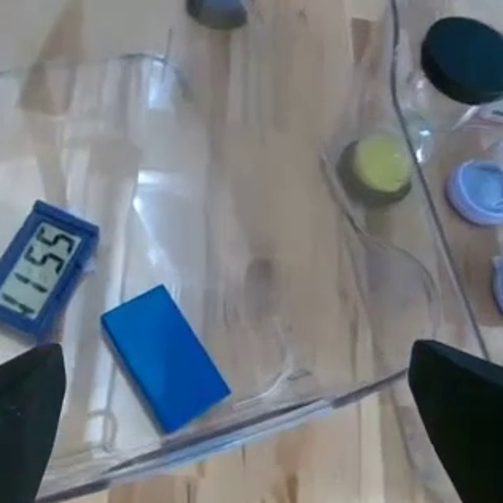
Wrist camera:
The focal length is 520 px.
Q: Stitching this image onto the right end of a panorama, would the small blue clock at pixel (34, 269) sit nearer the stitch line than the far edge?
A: Yes.
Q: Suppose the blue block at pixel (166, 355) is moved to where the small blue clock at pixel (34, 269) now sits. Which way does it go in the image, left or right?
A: Left.
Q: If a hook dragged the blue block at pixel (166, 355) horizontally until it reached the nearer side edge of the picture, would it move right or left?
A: Left.
